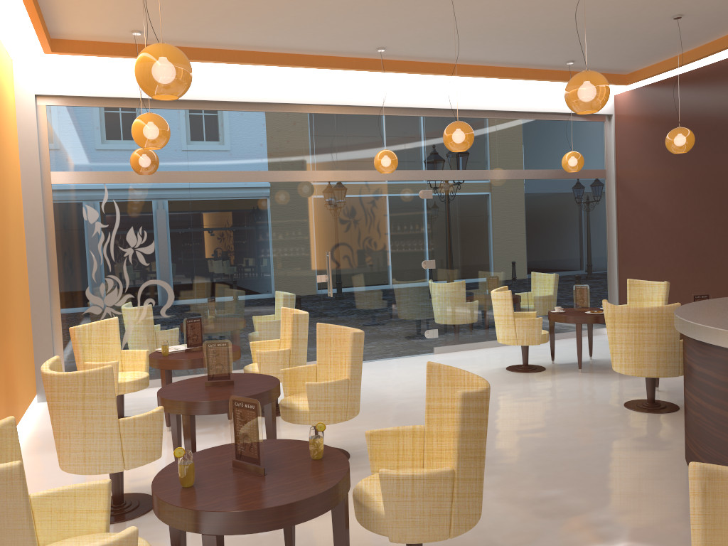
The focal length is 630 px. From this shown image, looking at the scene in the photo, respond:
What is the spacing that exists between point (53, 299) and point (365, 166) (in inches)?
167

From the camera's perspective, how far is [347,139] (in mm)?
8528

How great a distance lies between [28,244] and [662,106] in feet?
28.2

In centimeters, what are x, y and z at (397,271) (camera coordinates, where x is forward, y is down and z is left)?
(885, -1, -47)

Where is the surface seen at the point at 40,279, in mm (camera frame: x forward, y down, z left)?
(7185, 77, 3691)

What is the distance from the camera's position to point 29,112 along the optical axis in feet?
23.3

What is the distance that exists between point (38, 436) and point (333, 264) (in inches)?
160

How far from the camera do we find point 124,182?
754cm

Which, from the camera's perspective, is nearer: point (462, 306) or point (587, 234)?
point (462, 306)

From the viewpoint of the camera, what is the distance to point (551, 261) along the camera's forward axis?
9771mm

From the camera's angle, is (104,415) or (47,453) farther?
(47,453)

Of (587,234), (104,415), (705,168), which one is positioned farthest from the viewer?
(587,234)

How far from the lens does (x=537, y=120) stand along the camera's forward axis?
31.5ft

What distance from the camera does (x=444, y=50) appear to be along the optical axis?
25.8ft

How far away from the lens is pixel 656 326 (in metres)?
5.54

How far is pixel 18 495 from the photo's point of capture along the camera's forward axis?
206 cm

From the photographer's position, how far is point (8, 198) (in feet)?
20.4

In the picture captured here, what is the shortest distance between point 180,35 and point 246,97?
1250 millimetres

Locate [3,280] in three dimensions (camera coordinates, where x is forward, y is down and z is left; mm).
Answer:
(5735, 68, 3276)

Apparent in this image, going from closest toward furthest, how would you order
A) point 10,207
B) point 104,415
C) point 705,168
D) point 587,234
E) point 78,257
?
point 104,415
point 10,207
point 78,257
point 705,168
point 587,234

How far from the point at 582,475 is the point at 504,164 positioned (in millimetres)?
5931

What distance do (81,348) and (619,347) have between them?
4.97m

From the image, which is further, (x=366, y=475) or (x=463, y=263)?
(x=463, y=263)
